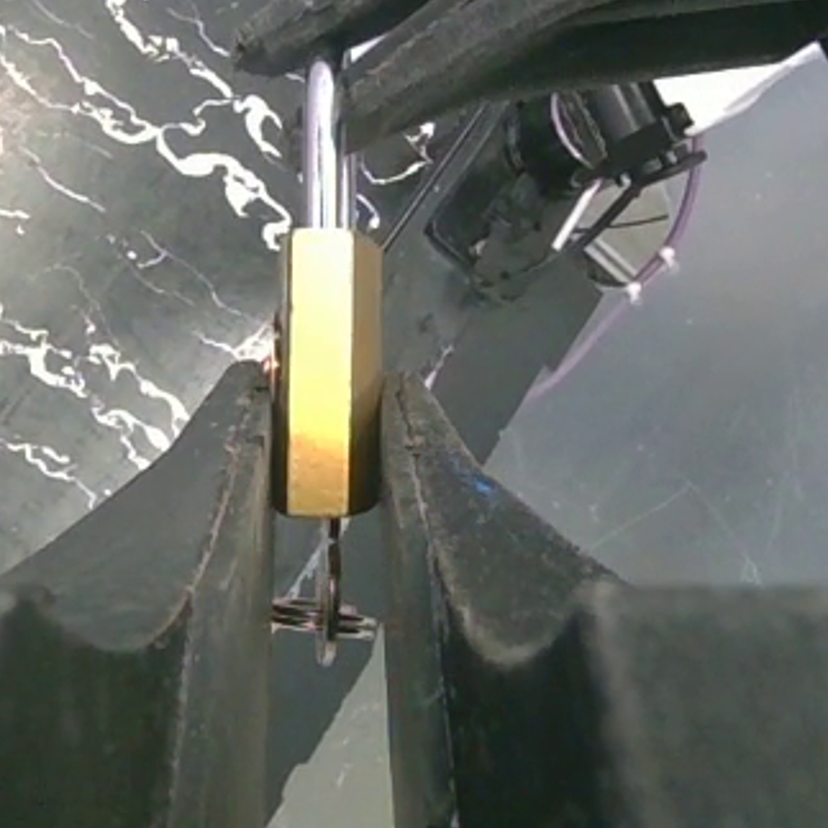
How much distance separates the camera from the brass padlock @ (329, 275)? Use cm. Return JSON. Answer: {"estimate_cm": 12.1}
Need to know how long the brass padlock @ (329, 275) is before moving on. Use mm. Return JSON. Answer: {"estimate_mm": 31}
